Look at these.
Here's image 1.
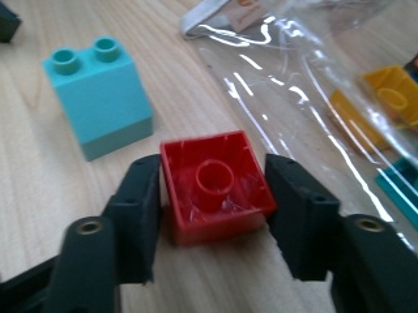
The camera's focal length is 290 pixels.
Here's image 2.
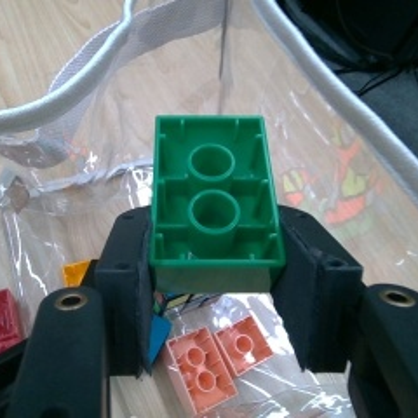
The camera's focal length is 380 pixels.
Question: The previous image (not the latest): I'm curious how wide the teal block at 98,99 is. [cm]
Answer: 3.1 centimetres

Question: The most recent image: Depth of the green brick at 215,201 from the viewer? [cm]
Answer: 9.1 centimetres

